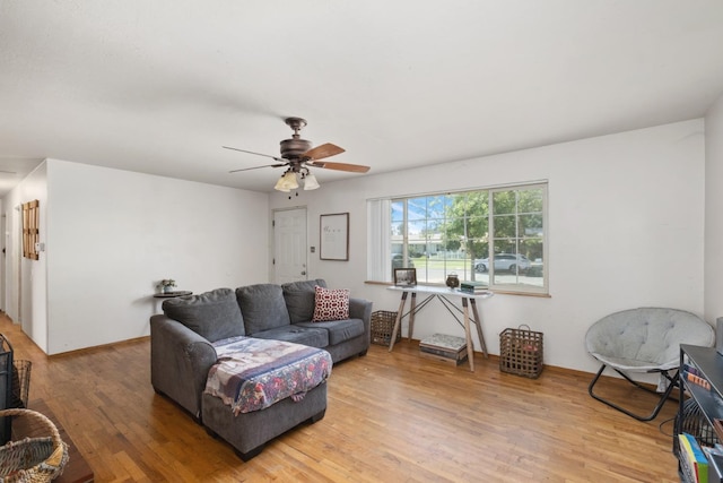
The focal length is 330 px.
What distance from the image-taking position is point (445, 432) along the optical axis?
2.27m

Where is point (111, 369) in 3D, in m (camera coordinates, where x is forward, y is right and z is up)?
(3.43, -2.63, -1.34)

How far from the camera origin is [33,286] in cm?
430

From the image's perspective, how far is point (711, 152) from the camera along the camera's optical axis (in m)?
2.58

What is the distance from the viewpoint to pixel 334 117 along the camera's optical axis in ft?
8.63

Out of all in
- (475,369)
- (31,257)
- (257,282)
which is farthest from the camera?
(257,282)

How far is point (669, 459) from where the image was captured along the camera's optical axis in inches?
77.3

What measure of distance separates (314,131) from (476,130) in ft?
4.82

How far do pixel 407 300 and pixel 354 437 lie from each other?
2.33 meters

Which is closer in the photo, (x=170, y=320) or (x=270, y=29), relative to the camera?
(x=270, y=29)

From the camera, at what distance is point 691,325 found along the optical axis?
8.38 feet

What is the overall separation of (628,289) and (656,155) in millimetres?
1222

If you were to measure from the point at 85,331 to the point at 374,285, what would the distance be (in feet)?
12.2

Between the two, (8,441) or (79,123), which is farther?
(79,123)

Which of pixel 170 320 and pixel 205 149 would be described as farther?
pixel 205 149

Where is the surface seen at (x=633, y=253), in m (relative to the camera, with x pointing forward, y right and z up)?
(3.01, 2.51, -0.11)

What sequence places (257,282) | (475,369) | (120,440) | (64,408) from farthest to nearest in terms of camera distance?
(257,282) → (475,369) → (64,408) → (120,440)

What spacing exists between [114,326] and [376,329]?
11.3ft

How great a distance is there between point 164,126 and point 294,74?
5.02 ft

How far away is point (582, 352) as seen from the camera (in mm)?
3234

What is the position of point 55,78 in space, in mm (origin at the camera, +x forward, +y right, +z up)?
(1981, -1858, 989)

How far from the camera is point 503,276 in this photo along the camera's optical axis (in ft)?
12.5

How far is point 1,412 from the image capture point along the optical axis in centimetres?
133
